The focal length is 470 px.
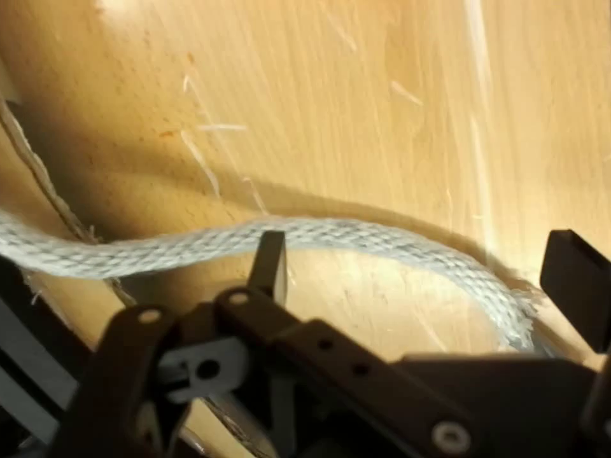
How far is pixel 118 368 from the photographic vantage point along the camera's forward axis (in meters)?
0.09

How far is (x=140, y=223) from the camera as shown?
12.32 inches

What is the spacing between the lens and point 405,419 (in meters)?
0.07

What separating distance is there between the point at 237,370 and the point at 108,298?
0.676 feet

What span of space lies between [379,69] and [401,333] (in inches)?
6.74

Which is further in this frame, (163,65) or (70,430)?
(163,65)

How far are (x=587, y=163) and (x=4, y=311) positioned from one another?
0.33 metres

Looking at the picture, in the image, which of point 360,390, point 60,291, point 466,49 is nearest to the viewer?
point 360,390

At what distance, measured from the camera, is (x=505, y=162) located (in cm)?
25.3

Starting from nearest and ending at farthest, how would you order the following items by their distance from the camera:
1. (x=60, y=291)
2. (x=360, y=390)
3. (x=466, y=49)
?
1. (x=360, y=390)
2. (x=466, y=49)
3. (x=60, y=291)

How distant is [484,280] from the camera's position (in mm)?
271

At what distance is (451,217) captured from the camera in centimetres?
27.2

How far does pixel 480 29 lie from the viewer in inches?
8.96

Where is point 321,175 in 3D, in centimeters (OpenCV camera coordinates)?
(1.0, -3.1, 27.5)

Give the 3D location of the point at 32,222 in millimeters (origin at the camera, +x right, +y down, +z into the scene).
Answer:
(-136, -3, 245)

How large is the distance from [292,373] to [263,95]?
0.654 feet

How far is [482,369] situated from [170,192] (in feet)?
0.80

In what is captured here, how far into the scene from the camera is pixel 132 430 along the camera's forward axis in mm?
76

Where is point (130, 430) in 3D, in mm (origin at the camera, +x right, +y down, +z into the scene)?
(-27, 32, 75)

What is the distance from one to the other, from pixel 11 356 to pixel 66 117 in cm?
14.1

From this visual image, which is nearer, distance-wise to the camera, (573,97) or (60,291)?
(573,97)

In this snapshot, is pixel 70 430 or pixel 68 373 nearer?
pixel 70 430

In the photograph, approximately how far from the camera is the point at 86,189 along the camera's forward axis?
0.31 meters
